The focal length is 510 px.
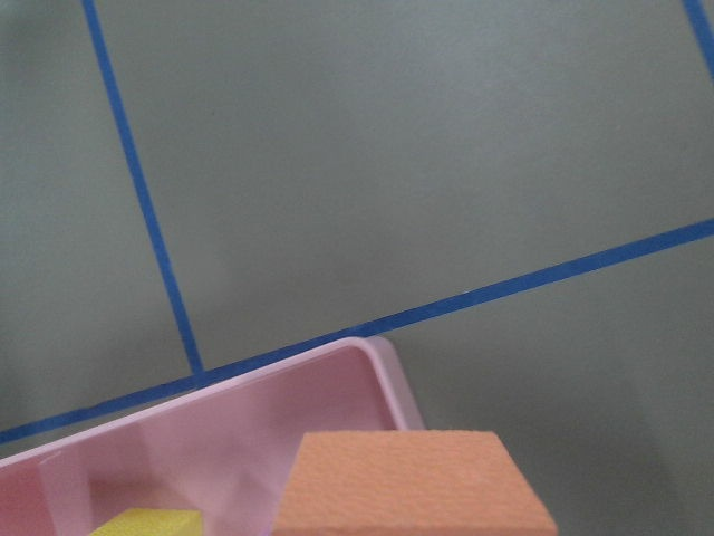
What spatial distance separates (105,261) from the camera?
15.76 inches

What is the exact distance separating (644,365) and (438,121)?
20.5 cm

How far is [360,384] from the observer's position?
0.355 metres

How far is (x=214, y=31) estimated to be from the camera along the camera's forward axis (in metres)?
0.384

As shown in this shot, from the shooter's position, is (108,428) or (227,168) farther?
(227,168)

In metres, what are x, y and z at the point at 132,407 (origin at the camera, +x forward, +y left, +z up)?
(0.394, 0.173, -0.108)

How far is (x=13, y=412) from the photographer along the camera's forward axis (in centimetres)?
41.4

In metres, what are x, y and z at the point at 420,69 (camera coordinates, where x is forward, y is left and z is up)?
(0.353, -0.043, 0.134)

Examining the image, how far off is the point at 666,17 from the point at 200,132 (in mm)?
324

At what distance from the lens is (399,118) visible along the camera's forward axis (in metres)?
0.355

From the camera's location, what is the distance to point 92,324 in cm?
40.1

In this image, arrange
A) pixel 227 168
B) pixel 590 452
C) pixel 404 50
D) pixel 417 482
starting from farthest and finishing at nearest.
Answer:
pixel 227 168 → pixel 404 50 → pixel 590 452 → pixel 417 482

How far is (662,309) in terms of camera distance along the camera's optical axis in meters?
0.320

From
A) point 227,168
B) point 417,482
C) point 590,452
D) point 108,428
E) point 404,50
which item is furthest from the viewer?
point 227,168

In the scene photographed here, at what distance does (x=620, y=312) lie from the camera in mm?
325

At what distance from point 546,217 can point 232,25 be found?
265 mm

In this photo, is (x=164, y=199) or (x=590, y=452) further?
(x=164, y=199)

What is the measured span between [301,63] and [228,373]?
23.2 cm

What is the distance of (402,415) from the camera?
24.9cm

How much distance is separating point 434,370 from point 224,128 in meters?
0.231

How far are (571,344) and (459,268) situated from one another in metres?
0.086

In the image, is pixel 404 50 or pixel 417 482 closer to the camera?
pixel 417 482

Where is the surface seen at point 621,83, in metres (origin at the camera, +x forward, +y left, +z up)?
(0.327, -0.169, 0.116)
